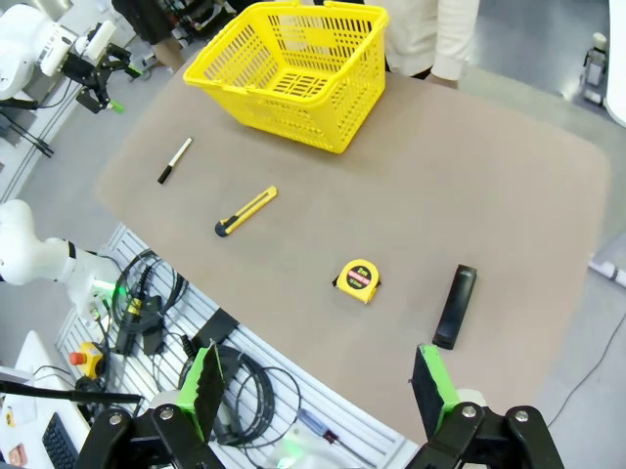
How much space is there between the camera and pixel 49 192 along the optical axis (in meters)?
2.748

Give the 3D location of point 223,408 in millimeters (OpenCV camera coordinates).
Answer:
(-184, 340, 657)

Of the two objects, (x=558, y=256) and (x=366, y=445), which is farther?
(x=366, y=445)

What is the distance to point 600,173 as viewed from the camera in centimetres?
47.7

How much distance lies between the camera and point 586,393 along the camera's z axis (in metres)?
1.014

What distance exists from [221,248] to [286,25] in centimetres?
49.6

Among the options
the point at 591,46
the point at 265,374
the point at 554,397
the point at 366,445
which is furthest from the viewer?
the point at 591,46

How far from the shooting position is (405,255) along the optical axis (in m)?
0.549

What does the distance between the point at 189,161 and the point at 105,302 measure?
0.461 m

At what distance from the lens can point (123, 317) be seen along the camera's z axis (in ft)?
2.749

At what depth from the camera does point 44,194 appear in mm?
2786

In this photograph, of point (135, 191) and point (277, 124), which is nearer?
point (277, 124)

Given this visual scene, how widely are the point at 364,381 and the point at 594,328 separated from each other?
1228mm

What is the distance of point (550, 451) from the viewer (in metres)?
0.067

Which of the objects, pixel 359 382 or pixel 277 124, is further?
pixel 277 124

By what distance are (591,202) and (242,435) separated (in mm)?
793

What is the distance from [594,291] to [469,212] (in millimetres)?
1124

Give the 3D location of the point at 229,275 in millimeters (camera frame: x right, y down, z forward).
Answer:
(-155, 60, 641)

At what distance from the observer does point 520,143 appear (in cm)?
54.8

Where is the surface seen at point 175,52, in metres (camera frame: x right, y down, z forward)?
(-0.983, -1.356, 2.156)

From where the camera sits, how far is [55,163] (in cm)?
293.4

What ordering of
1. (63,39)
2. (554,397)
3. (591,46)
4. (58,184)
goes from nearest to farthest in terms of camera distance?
(63,39)
(554,397)
(591,46)
(58,184)

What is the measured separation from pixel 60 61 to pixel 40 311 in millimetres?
2582
